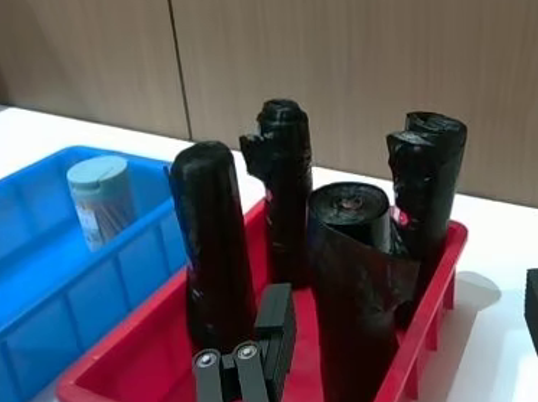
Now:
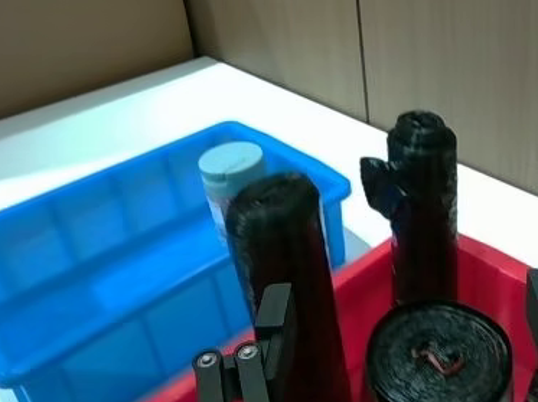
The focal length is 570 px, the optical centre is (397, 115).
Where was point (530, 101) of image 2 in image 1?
[335, 98]
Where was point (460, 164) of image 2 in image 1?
hidden
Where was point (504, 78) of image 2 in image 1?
[313, 83]
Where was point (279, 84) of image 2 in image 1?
[88, 119]
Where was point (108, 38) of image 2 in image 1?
out of view
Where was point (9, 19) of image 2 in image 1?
out of view
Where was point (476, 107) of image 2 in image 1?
hidden
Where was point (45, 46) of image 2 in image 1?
out of view
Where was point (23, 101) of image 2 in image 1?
out of view
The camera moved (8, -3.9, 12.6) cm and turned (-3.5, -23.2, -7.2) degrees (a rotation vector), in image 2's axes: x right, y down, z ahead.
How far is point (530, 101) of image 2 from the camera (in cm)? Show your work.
Match in image 1: (335, 98)
Lens distortion: small
Without the rotation = (335, 98) rotated by (3.5, 23.2, 7.2) degrees = (576, 68)
Parallax in x = 576 - 530 = 46 px
Pixels from centre = 576 - 397 = 179 px
Depth = (focal length * move right - pixels from centre * move ahead) / parallax = (570 * 8 - 179 * 12.6) / 46 = (4560 - 2255.4) / 46 = 2304.6 / 46 = 50.1 cm
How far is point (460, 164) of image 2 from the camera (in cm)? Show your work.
Match in image 1: hidden, so can't triangulate
Depth ≈ 58.6 cm
